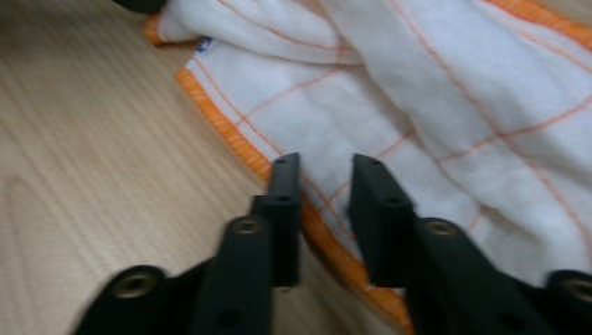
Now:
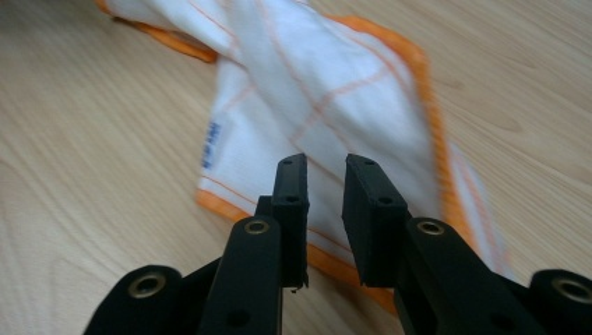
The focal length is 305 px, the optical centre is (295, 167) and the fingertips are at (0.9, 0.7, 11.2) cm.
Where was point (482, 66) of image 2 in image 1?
out of view
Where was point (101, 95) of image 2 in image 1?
[139, 101]
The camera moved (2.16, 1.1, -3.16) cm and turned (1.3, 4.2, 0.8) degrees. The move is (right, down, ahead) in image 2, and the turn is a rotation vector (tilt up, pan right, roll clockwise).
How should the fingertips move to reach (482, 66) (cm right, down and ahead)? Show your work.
In image 1: out of view, so can't triangulate
Depth: about 20.5 cm
Right of the camera: about 12.7 cm
Down from the camera: about -6.9 cm
Offset = (right, down, depth) - fingertips = (12.7, -6.9, 20.5) - (0.9, 0.7, 11.2) = (11.8, -7.6, 9.3) cm
Would the fingertips close on that exact spot? no
